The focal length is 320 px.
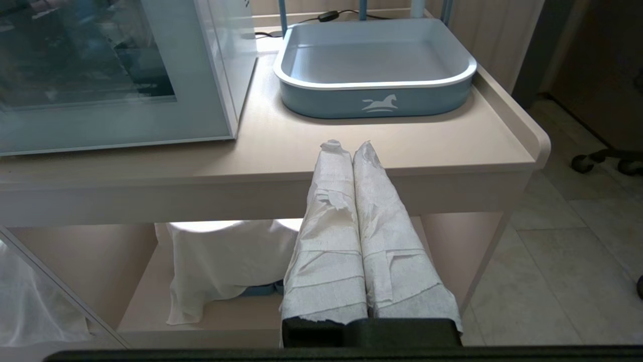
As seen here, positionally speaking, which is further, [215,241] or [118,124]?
[215,241]

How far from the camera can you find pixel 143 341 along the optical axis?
82.0cm

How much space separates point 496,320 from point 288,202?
3.551ft

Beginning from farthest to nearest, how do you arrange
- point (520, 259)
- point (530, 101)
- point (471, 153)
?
point (530, 101)
point (520, 259)
point (471, 153)

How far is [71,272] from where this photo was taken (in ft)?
2.193

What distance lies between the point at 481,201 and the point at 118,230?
2.699 feet

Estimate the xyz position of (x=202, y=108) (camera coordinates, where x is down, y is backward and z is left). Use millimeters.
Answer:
(-102, -449, 166)

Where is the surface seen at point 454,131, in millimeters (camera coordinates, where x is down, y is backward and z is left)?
(-78, -493, -199)

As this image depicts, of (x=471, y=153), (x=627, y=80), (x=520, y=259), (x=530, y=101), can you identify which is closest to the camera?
(x=471, y=153)

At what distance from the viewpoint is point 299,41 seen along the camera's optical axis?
782mm

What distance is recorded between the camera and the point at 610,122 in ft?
6.081

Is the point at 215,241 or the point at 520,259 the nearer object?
the point at 215,241

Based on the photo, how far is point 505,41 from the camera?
99.9 centimetres

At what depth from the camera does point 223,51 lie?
0.451m

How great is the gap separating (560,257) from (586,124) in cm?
113.5

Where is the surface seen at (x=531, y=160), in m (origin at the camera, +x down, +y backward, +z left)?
(-0.031, -0.437, -0.281)

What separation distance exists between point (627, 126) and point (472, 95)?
1.825 meters

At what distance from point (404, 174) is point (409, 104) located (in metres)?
0.136

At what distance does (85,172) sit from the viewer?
46.0cm

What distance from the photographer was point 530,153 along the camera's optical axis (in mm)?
442

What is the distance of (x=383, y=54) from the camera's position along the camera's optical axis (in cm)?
73.2

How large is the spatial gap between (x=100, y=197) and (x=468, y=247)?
65.1 cm

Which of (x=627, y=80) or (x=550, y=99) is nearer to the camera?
(x=627, y=80)
